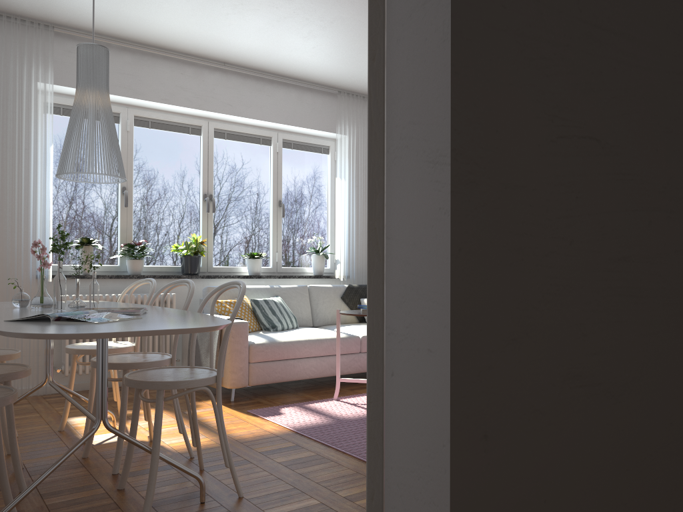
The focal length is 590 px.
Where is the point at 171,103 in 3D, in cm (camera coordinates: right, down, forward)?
(-151, -145, 525)

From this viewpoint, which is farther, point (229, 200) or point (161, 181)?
point (229, 200)

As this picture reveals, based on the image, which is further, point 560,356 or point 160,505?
point 160,505

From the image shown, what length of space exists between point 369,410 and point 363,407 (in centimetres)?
361

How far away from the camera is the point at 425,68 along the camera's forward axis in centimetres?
62

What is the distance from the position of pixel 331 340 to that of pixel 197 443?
7.02ft

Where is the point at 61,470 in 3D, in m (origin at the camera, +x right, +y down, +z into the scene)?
(-1.35, 0.98, 2.85)

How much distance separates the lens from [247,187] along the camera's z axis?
5.96 m

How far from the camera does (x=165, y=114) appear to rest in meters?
5.43

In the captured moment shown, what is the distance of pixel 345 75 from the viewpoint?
19.1 ft

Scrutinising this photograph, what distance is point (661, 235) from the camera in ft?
2.73

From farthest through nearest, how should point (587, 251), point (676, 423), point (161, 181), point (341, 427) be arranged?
point (161, 181), point (341, 427), point (676, 423), point (587, 251)

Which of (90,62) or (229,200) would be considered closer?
(90,62)

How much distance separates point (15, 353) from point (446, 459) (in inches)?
127

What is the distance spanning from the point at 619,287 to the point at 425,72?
1.27 ft

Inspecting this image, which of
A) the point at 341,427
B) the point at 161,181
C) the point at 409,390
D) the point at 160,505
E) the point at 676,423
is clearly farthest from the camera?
the point at 161,181

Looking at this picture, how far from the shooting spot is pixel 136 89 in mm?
5070

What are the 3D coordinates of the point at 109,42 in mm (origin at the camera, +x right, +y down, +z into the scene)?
(-1911, -1848, 4877)

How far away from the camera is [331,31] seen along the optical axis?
4.76 m

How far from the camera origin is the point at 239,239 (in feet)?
19.4

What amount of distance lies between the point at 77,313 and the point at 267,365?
235 centimetres

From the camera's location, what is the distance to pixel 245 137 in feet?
19.5

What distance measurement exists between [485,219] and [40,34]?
16.3 feet
